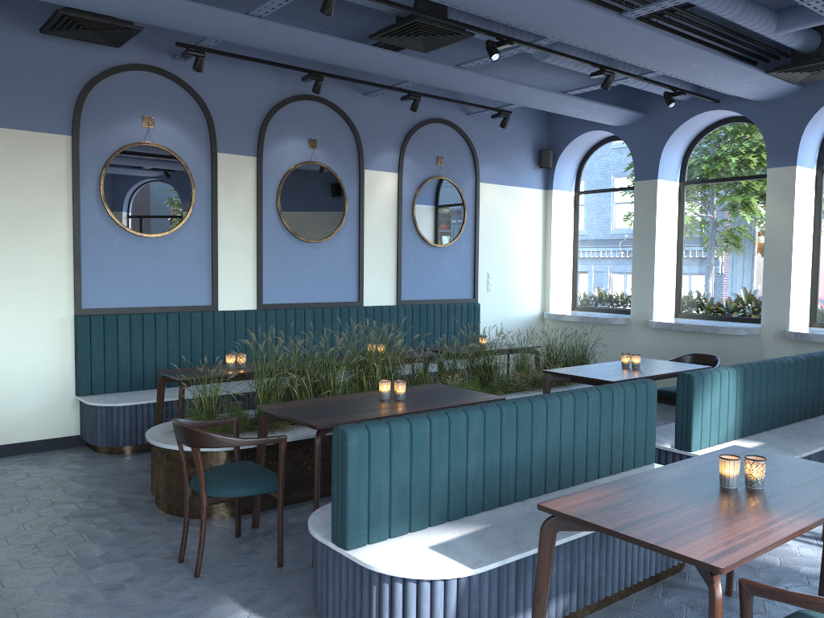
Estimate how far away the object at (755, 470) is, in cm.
280.2
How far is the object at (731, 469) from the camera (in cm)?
280.8
